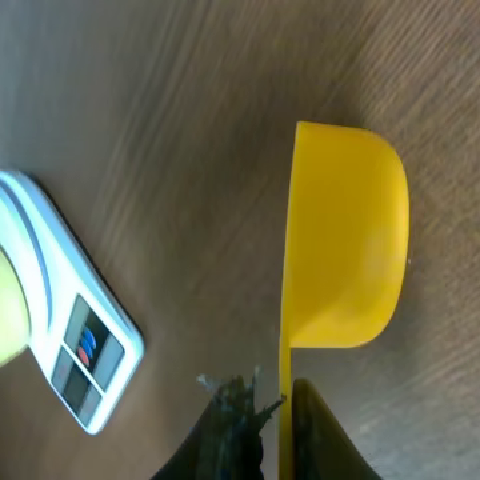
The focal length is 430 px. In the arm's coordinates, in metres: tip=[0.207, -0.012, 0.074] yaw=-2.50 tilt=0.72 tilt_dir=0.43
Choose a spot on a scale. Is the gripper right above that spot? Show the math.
Scale: at (86, 344)
Where the gripper would land: (423, 285)
Offset right in the image ≈ -0.236 m
Offset up in the image ≈ -0.105 m
Image right, in the arm's axes = (cos(yaw), sin(yaw)) = (cos(-2.50), sin(-2.50)) = (-0.801, -0.598)
Image up, in the arm's axes = (-sin(yaw), cos(yaw)) = (0.598, -0.801)
Move = offset right × image right + offset up × image up = -0.236 × (-0.801, -0.598) + (-0.105) × (0.598, -0.801) = (0.126, 0.225) m
Target = tip + move = (0.207, -0.012) + (0.126, 0.225) = (0.333, 0.213) m
Distance to move = √(0.126² + 0.225²) = 0.258 m
Lined up (within 0.02 m)? 0.258 ≥ 0.02, so no
